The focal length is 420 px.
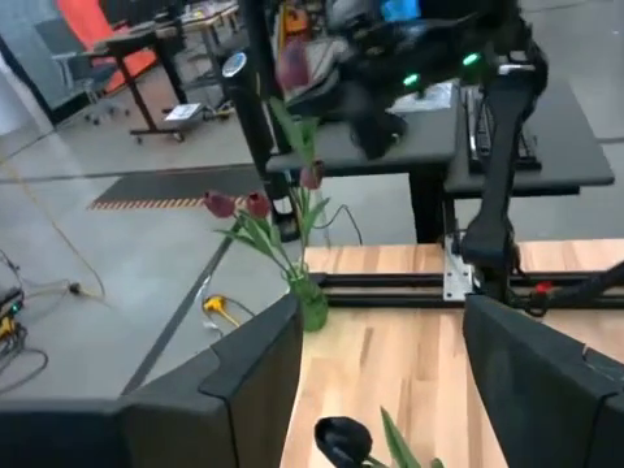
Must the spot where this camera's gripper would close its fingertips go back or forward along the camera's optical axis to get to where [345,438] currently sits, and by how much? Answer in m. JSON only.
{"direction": "forward", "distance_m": 0.189}

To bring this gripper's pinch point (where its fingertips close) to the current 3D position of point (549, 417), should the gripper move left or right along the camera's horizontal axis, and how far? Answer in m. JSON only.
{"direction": "right", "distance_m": 0.020}

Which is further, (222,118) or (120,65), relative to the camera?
(222,118)

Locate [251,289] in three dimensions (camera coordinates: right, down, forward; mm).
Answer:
(-315, 293, 2263)

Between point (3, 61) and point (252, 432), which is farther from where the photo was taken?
point (3, 61)

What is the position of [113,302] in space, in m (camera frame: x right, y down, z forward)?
(-1.119, 0.389, 2.477)

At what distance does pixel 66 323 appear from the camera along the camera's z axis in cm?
242.4

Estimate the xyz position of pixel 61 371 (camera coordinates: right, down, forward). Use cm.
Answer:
(-120.9, 66.7, 212.6)

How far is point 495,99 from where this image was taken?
0.62 meters

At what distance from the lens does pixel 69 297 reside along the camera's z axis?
2615mm

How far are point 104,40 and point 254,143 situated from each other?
8.458 ft

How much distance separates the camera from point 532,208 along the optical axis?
2201mm

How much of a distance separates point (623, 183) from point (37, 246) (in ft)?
12.73

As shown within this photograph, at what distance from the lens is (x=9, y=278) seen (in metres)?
2.92

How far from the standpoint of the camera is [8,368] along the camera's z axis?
7.336ft

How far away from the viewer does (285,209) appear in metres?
2.49

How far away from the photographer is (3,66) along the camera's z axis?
5.34 m

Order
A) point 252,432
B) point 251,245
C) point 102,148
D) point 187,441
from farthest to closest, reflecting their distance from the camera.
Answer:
point 102,148 > point 251,245 > point 252,432 > point 187,441

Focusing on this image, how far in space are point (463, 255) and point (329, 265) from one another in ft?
1.06

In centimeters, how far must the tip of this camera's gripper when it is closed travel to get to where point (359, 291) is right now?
73.1

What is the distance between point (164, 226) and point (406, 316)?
8.414ft

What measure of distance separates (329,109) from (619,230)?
209.0cm

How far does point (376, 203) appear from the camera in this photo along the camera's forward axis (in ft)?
8.36

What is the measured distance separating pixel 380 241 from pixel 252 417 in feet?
7.27

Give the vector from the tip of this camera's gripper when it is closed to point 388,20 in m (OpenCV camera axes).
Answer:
(0.048, -0.209, 0.260)

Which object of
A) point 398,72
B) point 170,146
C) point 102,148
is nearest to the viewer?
point 398,72

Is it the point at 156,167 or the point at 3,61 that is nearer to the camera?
the point at 156,167
